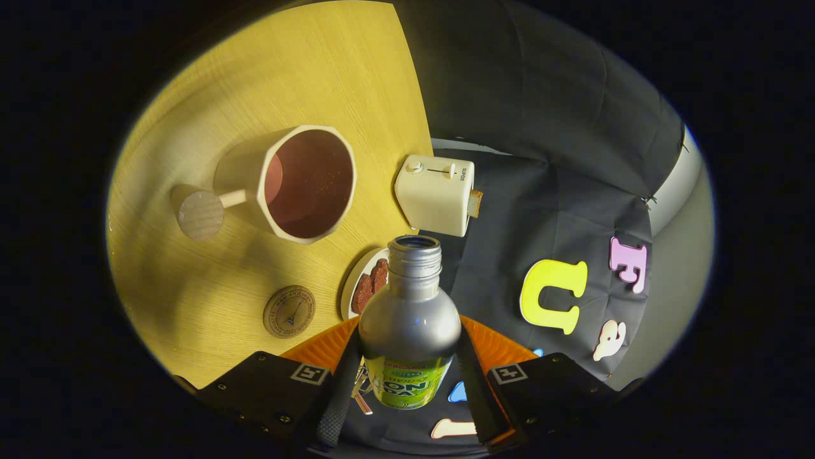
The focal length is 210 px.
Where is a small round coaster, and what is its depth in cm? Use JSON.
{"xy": [289, 311], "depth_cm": 21.7}
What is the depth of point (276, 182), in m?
0.16
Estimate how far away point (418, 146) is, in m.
0.51
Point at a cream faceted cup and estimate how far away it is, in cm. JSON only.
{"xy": [310, 183], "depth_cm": 15.4}
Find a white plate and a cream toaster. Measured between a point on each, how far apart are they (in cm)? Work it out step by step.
White plate: pixel (353, 278), depth ≈ 33.1 cm
Cream toaster: pixel (434, 194), depth ≈ 41.0 cm
Gap in the image plane ≈ 22.7 cm
Depth gap = 41.0 − 33.1 = 7.9 cm
Total distance = √(gap in the image plane² + depth gap²) = √(22.7² + 7.9²) = 24.0 cm
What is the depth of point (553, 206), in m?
0.77
